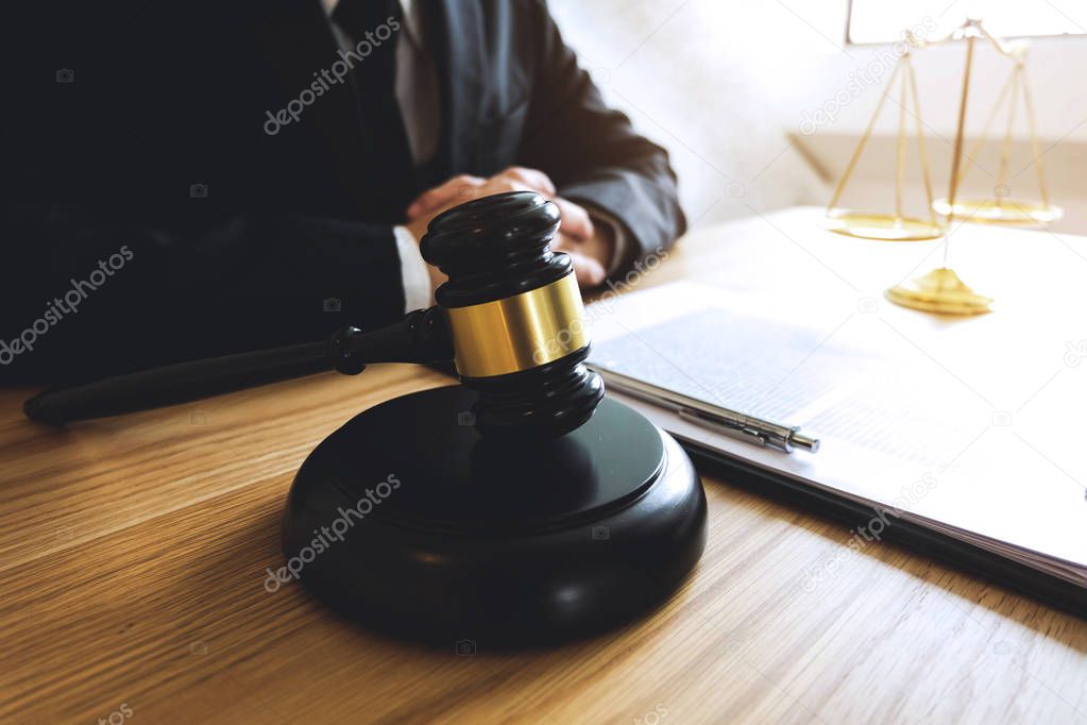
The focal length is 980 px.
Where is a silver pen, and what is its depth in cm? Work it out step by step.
Position in the image: (711, 416)
Edge pixels: (589, 366), (817, 450)
Apparent span = √((817 − 589)² + (450 − 366)²) = 243 px
Physical span ≈ 10.3 cm
Depth = focal length × physical span / apparent span = 980 × 10.3 / 243 = 41.5 cm
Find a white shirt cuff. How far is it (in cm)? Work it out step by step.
Position in the image: (412, 271)
Edge pixels: (403, 226), (421, 308)
Apparent span = √((421 − 403)² + (308 − 226)²) = 84 px
Physical span ≈ 5.1 cm
Depth = focal length × physical span / apparent span = 980 × 5.1 / 84 = 59.5 cm
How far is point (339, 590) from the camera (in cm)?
32.3
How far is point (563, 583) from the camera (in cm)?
30.7
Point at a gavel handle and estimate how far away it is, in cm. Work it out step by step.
Position in the image: (244, 370)
Edge pixels: (27, 412), (446, 331)
Apparent span = √((446 − 27)² + (412 − 331)²) = 427 px
Physical span ≈ 16.2 cm
Depth = focal length × physical span / apparent span = 980 × 16.2 / 427 = 37.2 cm
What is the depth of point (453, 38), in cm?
78.3
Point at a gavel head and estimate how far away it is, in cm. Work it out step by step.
Position in the image: (513, 316)
Edge pixels: (480, 200), (550, 433)
Apparent span = √((550 − 480)² + (433 − 200)²) = 243 px
Physical span ≈ 8.3 cm
Depth = focal length × physical span / apparent span = 980 × 8.3 / 243 = 33.5 cm
